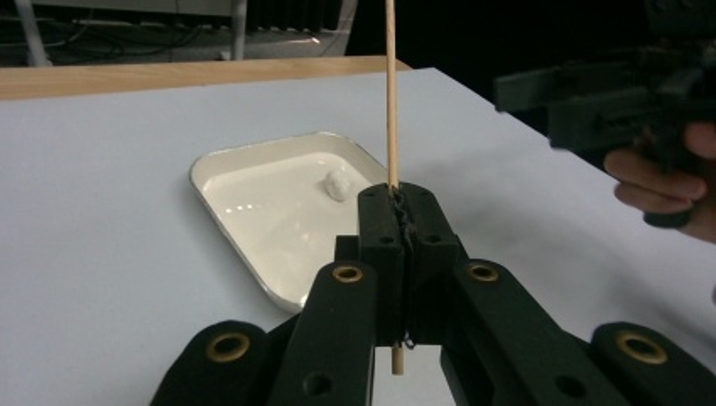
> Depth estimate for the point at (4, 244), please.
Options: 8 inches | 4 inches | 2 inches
8 inches
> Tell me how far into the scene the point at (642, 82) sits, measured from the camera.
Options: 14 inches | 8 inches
8 inches
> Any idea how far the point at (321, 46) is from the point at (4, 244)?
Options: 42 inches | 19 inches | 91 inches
91 inches
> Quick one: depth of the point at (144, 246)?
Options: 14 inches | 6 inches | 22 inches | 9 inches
9 inches
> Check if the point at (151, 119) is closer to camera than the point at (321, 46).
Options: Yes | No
Yes
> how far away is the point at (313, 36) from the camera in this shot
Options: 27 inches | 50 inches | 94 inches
94 inches
